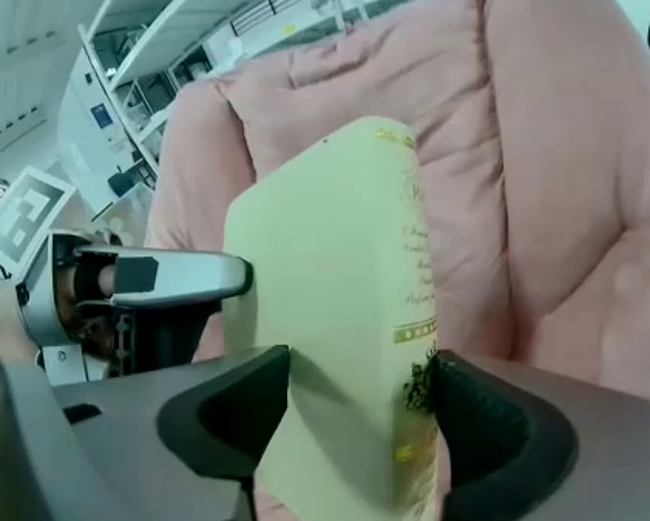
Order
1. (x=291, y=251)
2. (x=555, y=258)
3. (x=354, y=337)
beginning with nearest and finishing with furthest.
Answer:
(x=354, y=337) < (x=291, y=251) < (x=555, y=258)

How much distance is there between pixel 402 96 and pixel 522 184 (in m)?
0.160

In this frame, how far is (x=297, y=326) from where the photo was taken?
0.333 ft

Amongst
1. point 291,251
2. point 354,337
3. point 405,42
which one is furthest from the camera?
point 405,42

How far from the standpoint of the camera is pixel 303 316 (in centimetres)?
9.9

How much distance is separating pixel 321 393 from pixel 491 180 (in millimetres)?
257

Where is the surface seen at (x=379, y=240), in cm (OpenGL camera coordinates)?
(1.7, 0.6, -7.2)

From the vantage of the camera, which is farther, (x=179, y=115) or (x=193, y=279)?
(x=179, y=115)

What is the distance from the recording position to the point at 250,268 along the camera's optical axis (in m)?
0.127

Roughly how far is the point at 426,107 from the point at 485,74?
0.261 feet

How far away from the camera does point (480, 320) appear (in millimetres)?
230

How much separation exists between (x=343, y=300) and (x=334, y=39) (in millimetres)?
345

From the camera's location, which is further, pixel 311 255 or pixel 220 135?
pixel 220 135

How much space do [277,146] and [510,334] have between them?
1.263 feet

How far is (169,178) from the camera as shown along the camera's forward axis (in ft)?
1.040

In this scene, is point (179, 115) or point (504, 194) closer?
point (504, 194)

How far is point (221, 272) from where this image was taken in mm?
131

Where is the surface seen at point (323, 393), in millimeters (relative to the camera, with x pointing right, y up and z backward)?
(-2, -54, -90)

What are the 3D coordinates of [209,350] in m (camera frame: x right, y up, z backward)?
(-0.190, -0.145, -0.360)

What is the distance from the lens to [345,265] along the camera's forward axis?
82 millimetres

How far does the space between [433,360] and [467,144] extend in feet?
0.783

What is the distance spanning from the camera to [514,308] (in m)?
0.208

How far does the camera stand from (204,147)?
1.039ft
